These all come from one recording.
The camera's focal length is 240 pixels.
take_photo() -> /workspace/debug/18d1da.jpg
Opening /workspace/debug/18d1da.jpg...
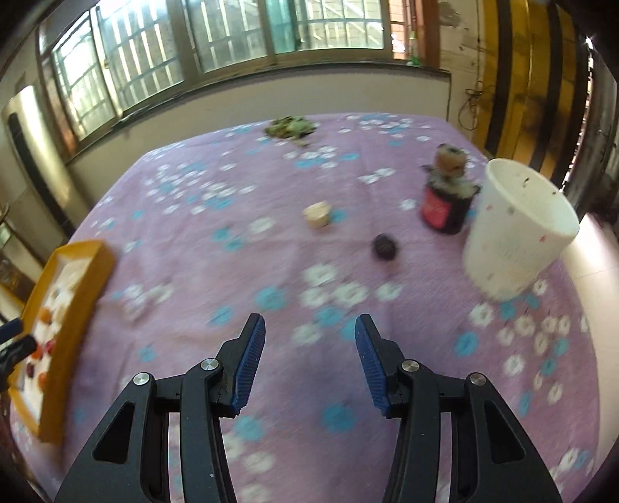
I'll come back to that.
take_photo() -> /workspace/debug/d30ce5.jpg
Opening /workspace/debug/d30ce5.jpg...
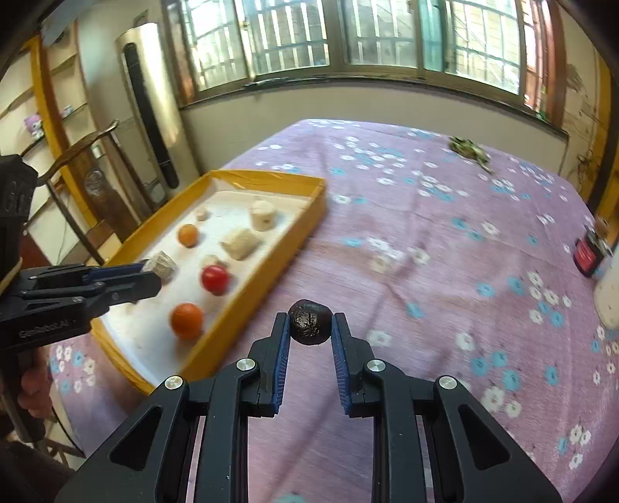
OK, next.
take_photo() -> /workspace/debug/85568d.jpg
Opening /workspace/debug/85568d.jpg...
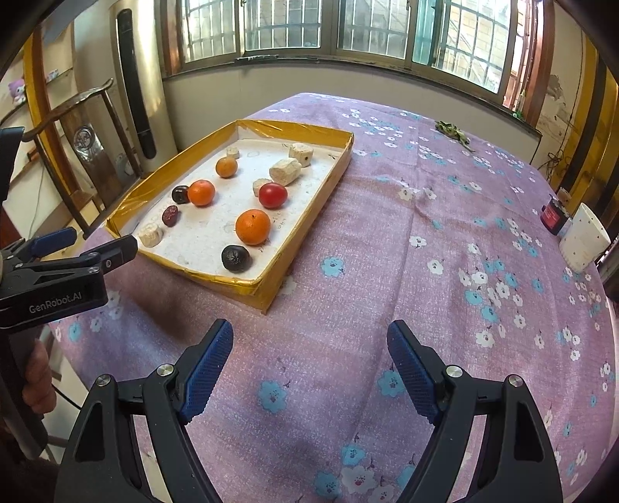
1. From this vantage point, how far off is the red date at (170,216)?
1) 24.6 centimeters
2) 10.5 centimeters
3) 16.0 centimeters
1
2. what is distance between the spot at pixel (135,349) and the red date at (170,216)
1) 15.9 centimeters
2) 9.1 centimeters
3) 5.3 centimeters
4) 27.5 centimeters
1
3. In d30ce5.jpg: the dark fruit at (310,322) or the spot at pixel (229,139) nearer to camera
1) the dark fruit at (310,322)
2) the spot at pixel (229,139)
1
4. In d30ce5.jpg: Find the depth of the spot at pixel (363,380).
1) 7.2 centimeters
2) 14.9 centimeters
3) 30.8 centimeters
1
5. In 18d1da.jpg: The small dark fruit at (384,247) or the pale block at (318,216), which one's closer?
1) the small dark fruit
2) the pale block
1
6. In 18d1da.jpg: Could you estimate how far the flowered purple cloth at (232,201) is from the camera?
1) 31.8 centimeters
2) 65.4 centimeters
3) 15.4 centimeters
1
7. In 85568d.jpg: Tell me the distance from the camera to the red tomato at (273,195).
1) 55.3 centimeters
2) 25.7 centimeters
2
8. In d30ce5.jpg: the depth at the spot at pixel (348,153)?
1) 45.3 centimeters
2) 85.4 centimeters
1
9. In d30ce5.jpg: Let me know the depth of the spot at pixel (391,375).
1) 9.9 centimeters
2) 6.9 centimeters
2
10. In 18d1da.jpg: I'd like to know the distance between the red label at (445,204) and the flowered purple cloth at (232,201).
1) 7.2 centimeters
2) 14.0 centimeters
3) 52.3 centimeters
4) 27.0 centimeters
4
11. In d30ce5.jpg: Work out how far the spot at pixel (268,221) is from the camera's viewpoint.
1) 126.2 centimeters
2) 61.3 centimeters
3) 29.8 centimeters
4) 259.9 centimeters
3
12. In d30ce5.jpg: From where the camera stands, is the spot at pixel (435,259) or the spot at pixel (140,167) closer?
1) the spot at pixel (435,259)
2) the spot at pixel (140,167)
1
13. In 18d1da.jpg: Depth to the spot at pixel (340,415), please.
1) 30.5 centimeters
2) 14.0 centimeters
2
